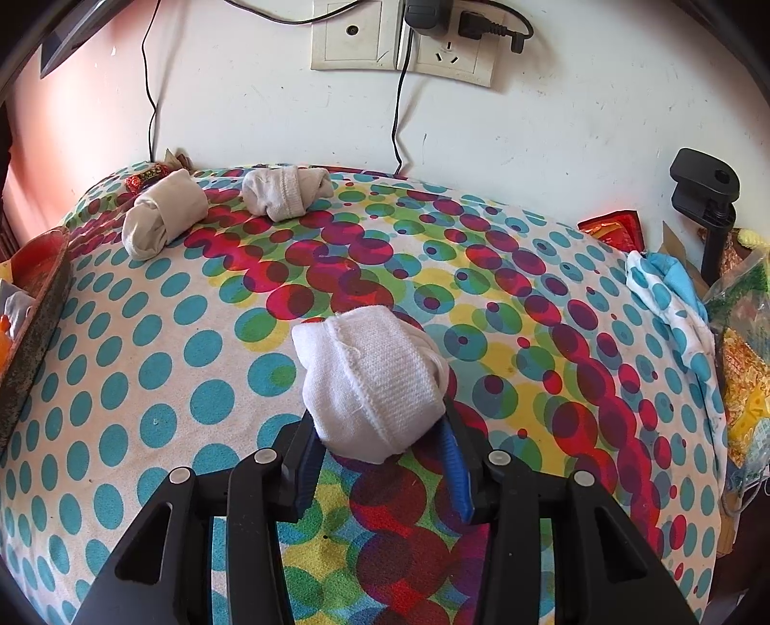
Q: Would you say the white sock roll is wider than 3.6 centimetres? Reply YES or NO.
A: YES
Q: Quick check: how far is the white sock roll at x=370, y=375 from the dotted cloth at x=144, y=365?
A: 13.6 centimetres
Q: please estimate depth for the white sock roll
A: 8.6 centimetres
